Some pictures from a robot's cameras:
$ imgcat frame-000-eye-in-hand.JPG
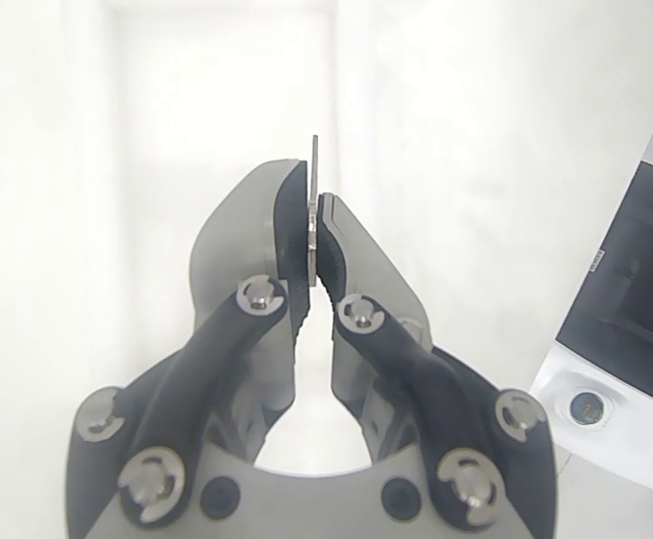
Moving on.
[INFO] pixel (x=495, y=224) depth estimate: 11.2 inches.
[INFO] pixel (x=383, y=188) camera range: 10.7 inches.
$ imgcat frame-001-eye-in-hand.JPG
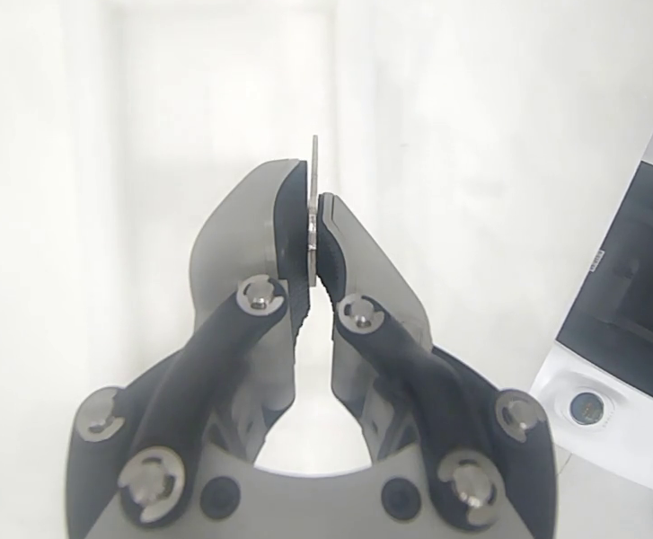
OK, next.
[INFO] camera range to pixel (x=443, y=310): 11.6 inches.
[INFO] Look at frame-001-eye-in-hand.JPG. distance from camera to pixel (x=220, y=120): 9.8 inches.
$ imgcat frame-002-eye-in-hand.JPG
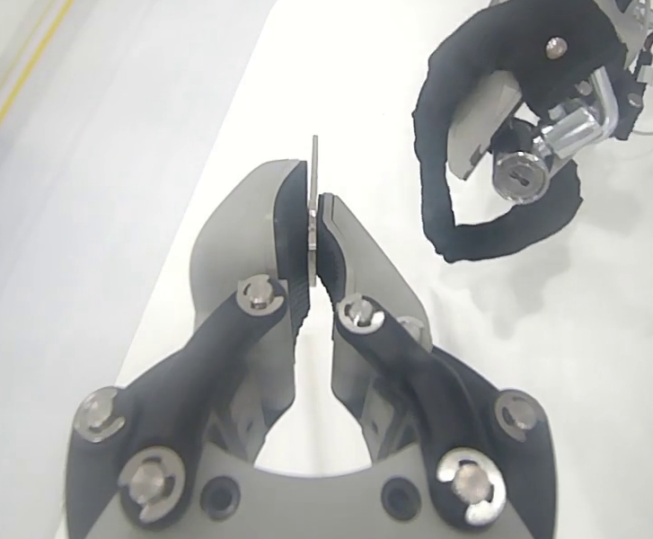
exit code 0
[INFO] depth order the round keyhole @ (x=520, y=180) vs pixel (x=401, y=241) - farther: Pixel (x=401, y=241).
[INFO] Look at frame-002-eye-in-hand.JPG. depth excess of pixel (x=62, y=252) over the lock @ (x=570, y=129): 62.6 inches.
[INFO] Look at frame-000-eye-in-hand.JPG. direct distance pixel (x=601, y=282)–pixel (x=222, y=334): 32.0 inches.
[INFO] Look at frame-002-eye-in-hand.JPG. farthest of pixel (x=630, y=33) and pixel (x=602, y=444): Pixel (x=602, y=444).
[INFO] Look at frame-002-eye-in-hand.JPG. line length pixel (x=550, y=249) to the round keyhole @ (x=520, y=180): 10.8 inches.
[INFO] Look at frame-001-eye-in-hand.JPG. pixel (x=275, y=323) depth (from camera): 3.3 inches.
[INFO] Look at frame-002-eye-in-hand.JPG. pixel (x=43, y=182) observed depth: 76.4 inches.
